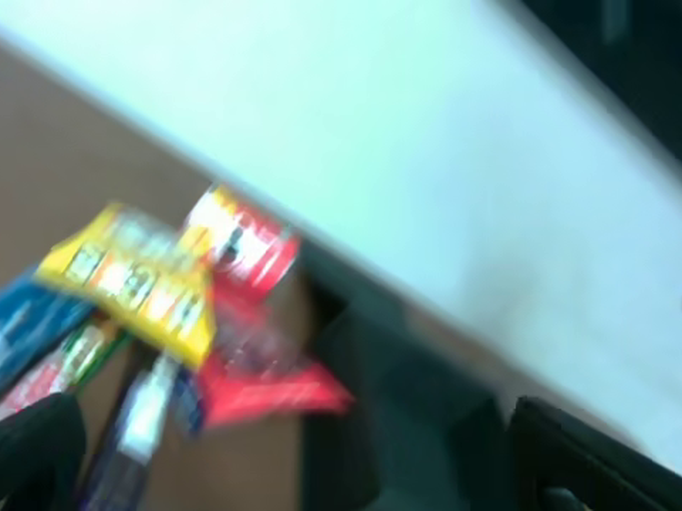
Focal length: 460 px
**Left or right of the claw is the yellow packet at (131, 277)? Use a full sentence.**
With respect to the fingers, the yellow packet at (131, 277) is located on the left.

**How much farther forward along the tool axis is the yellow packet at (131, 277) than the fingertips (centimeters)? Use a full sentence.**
Ignoring sideways offset, the yellow packet at (131, 277) is ahead of the fingertips along the gripper's axis by 19.6 centimetres.

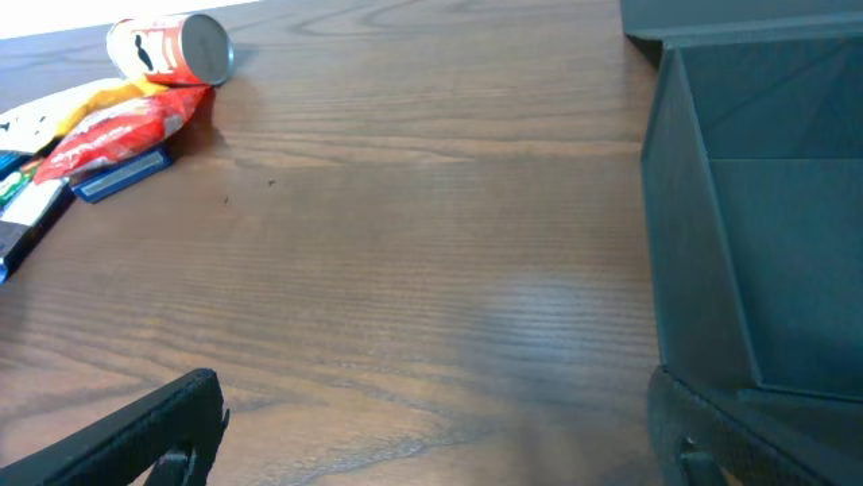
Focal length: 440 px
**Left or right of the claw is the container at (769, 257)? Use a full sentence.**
With respect to the fingers, the container at (769, 257) is located on the right.

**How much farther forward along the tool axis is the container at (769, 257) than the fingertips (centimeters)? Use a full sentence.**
Ignoring sideways offset, the container at (769, 257) is ahead of the fingertips along the gripper's axis by 13.1 centimetres.

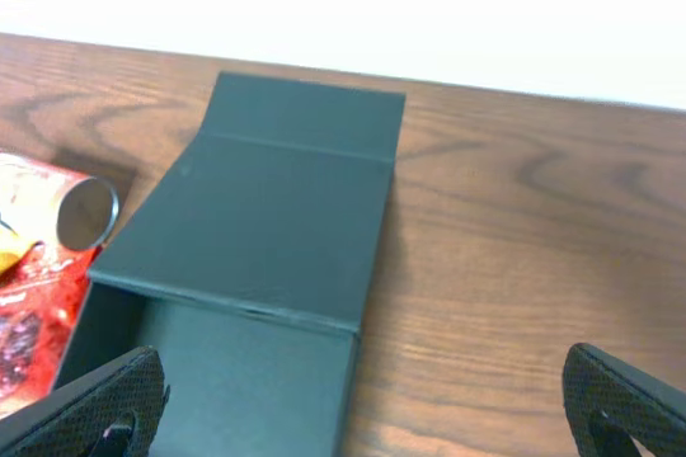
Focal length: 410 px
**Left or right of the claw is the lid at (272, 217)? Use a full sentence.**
With respect to the fingers, the lid at (272, 217) is located on the left.

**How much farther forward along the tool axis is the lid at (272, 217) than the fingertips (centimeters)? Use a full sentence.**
Ignoring sideways offset, the lid at (272, 217) is ahead of the fingertips along the gripper's axis by 24.0 centimetres.

